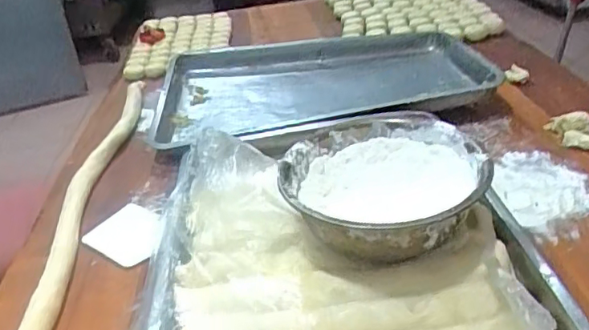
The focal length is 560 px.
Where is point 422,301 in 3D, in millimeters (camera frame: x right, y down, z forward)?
(124, 133, 544)

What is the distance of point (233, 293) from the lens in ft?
1.899

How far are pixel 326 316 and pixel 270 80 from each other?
0.697 metres

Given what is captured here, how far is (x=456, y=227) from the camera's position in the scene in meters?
0.571

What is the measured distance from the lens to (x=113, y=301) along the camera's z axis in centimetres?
65.2

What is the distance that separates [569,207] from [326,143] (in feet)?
1.043

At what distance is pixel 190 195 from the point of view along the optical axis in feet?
2.351

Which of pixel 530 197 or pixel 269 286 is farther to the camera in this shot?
pixel 530 197

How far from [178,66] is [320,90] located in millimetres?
293

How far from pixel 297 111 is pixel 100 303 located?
0.632 metres

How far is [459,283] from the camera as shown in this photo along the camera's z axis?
559 mm

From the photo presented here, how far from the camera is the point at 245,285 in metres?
0.588

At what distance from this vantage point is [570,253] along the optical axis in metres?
0.628

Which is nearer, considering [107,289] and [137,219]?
[107,289]

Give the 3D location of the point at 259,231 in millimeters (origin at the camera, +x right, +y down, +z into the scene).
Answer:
(-40, 76, 647)

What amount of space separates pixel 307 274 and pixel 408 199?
0.551 feet

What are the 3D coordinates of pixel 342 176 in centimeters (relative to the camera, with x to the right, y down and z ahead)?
(6.1, 1.5, 71.3)

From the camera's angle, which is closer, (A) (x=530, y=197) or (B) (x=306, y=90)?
(A) (x=530, y=197)

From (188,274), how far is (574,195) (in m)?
0.504

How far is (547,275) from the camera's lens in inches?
21.05

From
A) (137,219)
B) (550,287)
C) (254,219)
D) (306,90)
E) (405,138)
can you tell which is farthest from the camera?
(306,90)

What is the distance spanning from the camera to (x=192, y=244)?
2.114 ft

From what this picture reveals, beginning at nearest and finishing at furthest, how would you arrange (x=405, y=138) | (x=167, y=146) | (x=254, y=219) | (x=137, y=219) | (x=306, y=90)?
1. (x=254, y=219)
2. (x=405, y=138)
3. (x=137, y=219)
4. (x=167, y=146)
5. (x=306, y=90)
